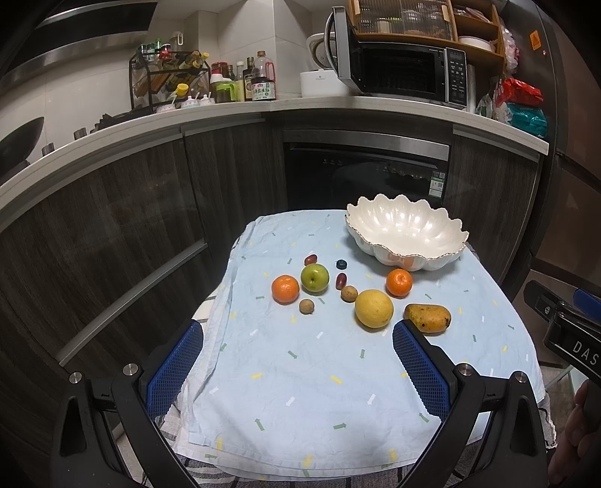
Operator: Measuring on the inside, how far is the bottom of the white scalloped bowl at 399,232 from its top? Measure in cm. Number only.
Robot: 6.1
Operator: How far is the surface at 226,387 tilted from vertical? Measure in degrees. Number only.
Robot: 90
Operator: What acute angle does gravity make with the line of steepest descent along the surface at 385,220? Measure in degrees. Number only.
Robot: 51
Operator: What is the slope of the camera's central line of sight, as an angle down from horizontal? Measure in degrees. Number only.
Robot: 32
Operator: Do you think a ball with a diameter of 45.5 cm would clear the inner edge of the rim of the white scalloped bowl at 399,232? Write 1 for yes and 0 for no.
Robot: 0
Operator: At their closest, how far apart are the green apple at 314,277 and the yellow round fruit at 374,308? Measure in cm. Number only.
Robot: 6.3
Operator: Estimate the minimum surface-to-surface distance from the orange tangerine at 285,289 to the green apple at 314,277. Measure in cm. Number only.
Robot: 1.1
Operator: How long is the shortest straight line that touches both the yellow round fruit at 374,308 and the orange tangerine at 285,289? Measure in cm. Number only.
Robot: 9.1
